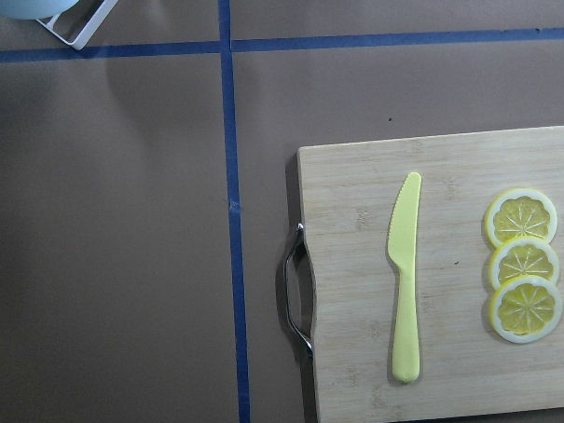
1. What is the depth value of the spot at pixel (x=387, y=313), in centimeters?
35.6 cm
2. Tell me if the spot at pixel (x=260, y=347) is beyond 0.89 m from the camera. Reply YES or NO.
NO
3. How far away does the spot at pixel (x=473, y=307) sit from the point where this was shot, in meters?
0.357 m
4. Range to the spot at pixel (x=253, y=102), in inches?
14.3 in
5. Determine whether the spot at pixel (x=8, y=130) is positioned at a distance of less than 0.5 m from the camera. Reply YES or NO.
YES
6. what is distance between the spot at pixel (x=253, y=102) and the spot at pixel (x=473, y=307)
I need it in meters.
0.250 m
